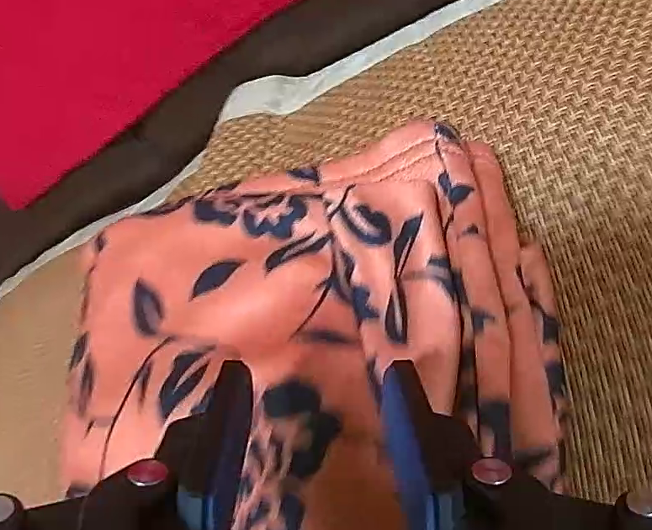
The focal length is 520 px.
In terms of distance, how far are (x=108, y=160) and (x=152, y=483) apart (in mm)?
488

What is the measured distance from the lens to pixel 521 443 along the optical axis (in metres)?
0.127

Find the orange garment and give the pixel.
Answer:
[292, 284]

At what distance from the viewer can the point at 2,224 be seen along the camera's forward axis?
585 millimetres

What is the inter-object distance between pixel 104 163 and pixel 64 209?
9.7 cm

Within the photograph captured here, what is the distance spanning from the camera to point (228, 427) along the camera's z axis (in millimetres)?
94

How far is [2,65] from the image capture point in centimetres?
45.4

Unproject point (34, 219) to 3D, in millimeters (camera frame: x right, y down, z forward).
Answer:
(-359, -52, 567)

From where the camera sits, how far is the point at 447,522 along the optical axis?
0.238ft

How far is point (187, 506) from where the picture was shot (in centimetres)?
7.5

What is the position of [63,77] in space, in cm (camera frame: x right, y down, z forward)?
(-26.1, -18.4, 44.5)

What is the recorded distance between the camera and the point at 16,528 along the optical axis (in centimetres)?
6.1

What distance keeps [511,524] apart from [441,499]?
13 mm

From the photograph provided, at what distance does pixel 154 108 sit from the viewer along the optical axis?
453 mm

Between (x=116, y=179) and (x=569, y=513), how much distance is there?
20.71 inches
